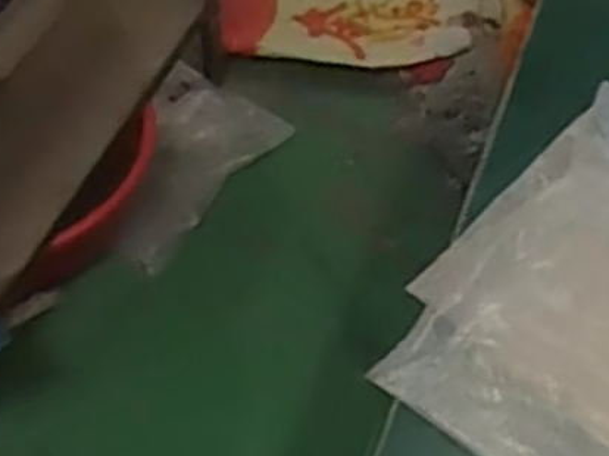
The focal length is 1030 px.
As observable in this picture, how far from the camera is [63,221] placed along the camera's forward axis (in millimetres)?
1403

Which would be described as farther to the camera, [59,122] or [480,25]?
[480,25]

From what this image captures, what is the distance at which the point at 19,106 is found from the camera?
4.563 feet

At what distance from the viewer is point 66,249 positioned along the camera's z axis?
1.40 metres

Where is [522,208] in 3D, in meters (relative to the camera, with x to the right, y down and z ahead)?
(0.156, -0.014, 0.731)

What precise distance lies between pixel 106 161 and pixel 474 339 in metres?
0.84

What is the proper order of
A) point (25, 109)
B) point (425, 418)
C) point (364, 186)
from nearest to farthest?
point (425, 418) → point (25, 109) → point (364, 186)

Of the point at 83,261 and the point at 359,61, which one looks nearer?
the point at 83,261

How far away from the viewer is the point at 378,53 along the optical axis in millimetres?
1746

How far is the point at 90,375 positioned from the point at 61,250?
0.573 feet

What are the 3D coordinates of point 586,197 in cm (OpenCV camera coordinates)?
(20.1, -2.1, 72.9)

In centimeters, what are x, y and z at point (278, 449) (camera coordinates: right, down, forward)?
(-3.5, 30.0, 138.2)

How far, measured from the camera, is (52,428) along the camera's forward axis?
4.448ft

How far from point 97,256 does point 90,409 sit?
0.724 ft

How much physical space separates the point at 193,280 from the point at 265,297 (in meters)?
0.11

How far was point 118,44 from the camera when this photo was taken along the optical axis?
1420 mm

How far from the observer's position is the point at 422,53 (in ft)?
5.63

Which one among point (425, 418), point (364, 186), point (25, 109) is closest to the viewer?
point (425, 418)

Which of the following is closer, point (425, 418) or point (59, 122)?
point (425, 418)

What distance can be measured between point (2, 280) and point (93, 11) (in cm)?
38.6

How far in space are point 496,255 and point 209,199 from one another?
3.036ft

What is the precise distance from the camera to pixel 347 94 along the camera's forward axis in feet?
5.65

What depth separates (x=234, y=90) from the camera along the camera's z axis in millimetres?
1748
